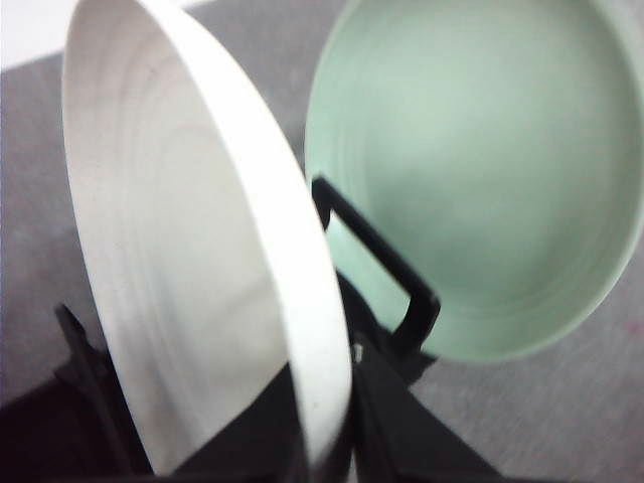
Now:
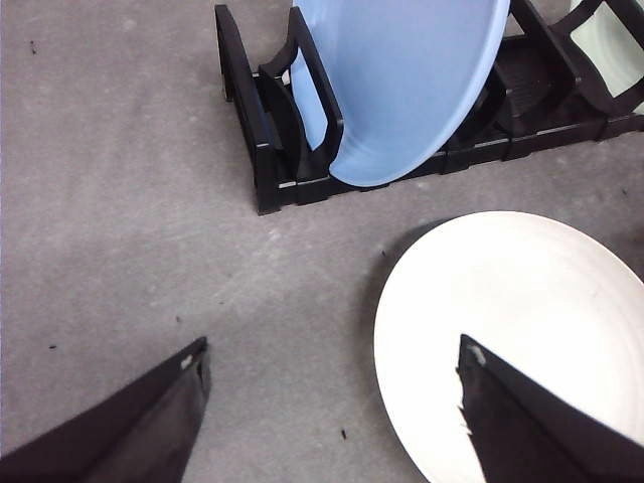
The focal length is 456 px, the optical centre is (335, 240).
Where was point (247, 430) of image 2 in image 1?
out of view
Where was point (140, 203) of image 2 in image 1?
out of view
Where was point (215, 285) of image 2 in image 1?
out of view
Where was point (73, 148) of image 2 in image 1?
out of view
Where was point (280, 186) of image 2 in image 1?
out of view
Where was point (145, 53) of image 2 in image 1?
out of view
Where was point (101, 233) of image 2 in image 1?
out of view
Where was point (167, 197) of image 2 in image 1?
out of view
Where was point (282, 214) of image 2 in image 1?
out of view
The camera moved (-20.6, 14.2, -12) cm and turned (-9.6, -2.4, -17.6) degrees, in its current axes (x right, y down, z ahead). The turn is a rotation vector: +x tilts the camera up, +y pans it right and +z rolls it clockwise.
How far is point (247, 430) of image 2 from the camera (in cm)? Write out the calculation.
Same point in image 1: out of view, so can't triangulate
Depth by eye ≈ 27.2 cm
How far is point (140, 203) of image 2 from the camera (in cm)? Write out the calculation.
Same point in image 1: out of view, so can't triangulate
Depth by eye ≈ 32.6 cm
